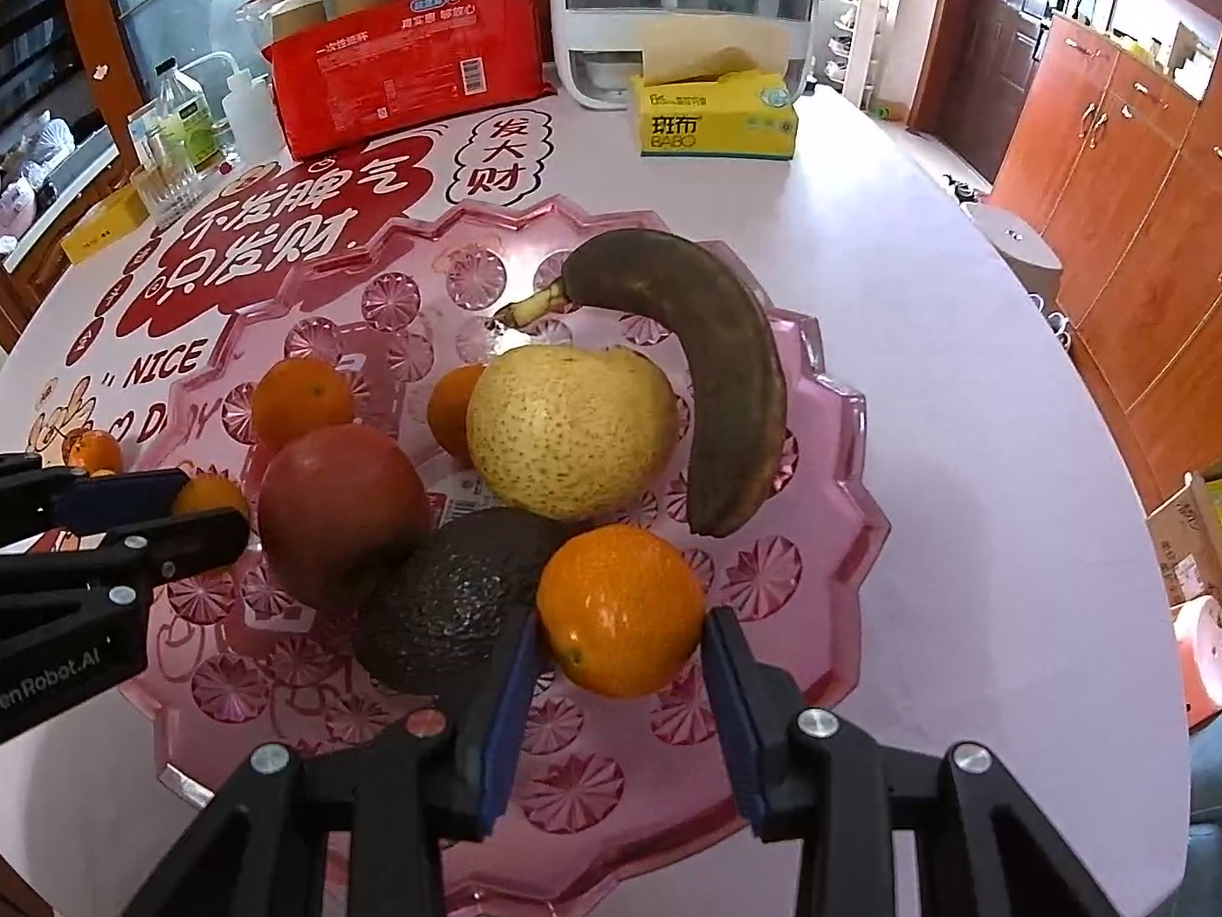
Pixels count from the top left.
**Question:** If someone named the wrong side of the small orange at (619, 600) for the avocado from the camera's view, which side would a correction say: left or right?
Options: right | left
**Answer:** left

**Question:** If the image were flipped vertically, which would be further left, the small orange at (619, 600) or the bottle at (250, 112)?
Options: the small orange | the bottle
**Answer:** the bottle

